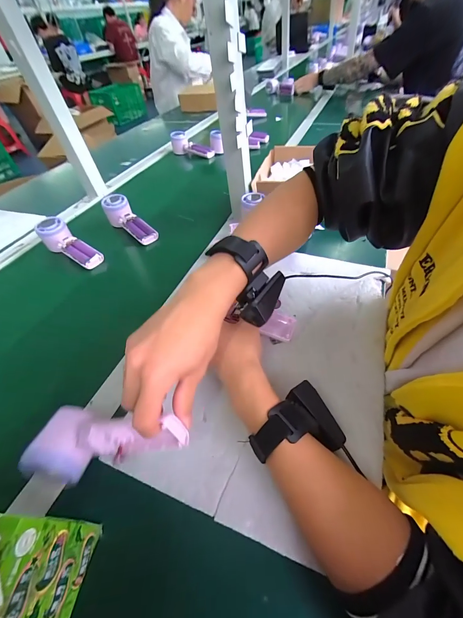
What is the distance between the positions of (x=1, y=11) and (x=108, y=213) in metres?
0.36

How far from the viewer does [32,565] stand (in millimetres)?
201

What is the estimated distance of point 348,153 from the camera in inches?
10.26

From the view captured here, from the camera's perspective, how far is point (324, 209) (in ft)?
1.10

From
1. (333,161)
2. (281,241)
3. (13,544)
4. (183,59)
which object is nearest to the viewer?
(13,544)

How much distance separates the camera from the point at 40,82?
0.59 meters

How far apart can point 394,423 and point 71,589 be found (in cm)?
32.7

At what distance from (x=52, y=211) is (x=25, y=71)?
463mm

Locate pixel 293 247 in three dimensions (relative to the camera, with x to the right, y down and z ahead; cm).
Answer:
(8.0, -7.7, 33.7)

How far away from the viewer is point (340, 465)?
0.759 ft

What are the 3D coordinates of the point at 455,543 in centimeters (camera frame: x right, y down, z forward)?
(12.2, 12.7, 13.8)

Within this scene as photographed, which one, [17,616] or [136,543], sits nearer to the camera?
[17,616]

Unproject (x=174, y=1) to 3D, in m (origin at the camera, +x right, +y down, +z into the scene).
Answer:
(-0.293, -1.623, 1.453)

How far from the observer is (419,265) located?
27.8cm

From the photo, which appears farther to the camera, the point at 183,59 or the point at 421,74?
the point at 183,59

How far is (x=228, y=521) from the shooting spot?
251mm

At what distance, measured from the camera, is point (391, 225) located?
0.927ft

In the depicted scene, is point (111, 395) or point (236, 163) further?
point (236, 163)

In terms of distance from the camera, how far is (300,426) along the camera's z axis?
9.25 inches

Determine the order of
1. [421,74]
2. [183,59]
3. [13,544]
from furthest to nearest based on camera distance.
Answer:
[183,59], [421,74], [13,544]

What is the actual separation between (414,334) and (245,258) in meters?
0.18

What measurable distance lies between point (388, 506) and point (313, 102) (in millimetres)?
1834

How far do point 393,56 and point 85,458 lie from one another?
1.62m
